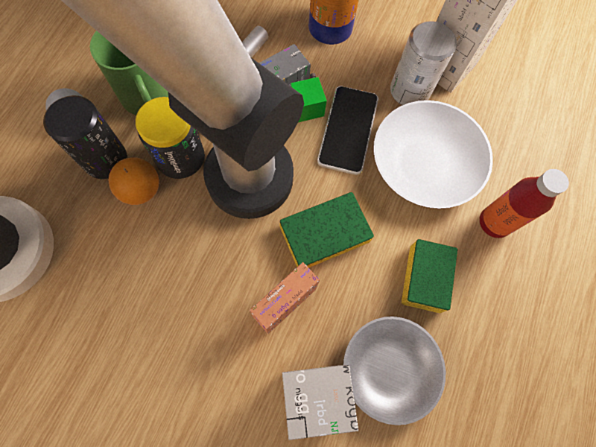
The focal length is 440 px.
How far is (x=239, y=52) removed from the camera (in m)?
0.359

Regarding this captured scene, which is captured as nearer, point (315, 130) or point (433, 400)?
point (433, 400)

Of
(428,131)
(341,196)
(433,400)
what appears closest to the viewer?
(433,400)

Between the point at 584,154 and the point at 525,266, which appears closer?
the point at 525,266

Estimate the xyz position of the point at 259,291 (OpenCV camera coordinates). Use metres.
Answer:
(-0.053, 0.094, 0.616)

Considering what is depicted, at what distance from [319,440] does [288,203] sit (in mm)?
321

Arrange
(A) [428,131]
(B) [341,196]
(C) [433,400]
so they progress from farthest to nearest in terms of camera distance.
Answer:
(A) [428,131], (B) [341,196], (C) [433,400]

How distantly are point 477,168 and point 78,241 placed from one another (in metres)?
0.588

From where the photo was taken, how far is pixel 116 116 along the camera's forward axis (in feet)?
2.274

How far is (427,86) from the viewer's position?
65.8 cm

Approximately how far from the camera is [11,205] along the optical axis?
60.6 centimetres

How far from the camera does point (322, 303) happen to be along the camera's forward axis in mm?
613

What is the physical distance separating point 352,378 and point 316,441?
0.290ft

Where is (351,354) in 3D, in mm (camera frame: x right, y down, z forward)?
(69, 169, 576)

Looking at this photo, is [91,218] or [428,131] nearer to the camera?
[91,218]

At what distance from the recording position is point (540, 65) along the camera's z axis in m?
0.748

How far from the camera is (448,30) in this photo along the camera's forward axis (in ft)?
2.012

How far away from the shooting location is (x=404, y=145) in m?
0.688

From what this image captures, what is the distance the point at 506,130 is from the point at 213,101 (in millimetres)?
526

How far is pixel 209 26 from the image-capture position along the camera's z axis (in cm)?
29.6

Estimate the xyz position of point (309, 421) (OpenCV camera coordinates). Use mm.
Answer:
(12, 203, 456)

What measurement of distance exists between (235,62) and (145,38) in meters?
0.098

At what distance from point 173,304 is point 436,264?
360 mm
